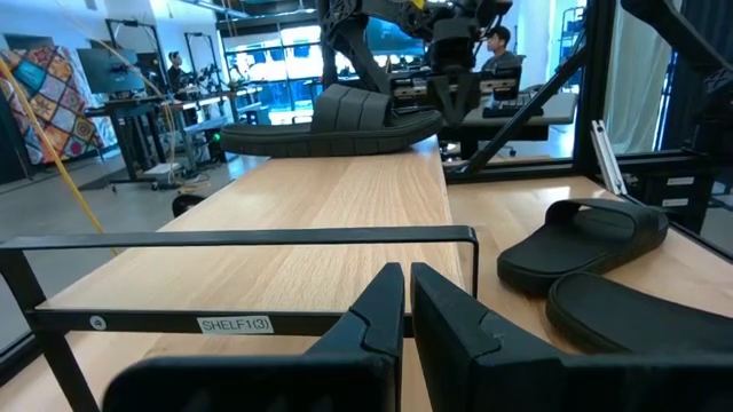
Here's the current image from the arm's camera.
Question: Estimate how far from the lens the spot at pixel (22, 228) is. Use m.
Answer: 3.23 m

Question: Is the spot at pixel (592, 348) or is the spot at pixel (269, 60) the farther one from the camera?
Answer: the spot at pixel (269, 60)

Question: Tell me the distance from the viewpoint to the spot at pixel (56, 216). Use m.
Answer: 3.38 m

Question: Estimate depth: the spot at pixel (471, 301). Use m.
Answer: 0.08 m

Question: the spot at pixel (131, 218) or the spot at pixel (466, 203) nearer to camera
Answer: the spot at pixel (466, 203)

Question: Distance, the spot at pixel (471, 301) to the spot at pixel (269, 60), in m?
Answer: 4.95 m

